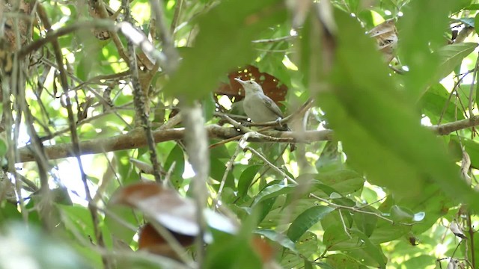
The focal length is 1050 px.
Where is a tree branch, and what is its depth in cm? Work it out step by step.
Position in the image: (162, 136)
Endpoints: (19, 149), (331, 131)
Span in pixels = √((331 - 19)² + (149 - 131)²) = 313 px
Real span ≈ 51.3 cm
Distance from the camera = focal length · real span / span in pixels = 1050 · 51.3 / 313 = 172.1 cm
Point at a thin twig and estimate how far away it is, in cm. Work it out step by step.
Position in the image: (230, 167)
Endpoints: (213, 208), (247, 133)
Span in pixels = √((247 - 213)² + (208 - 133)²) = 82 px
Real span ≈ 11.6 cm
Distance from the camera = focal length · real span / span in pixels = 1050 · 11.6 / 82 = 148.5 cm
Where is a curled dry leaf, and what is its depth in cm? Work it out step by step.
Position in the image: (168, 208)
Endpoints: (117, 191), (234, 232)
Span in pixels = √((234 - 117)² + (232 - 191)²) = 124 px
Real span ≈ 10.7 cm
Distance from the camera = focal length · real span / span in pixels = 1050 · 10.7 / 124 = 90.6 cm
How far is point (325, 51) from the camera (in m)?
0.896
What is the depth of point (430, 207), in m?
1.732
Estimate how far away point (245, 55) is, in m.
0.924
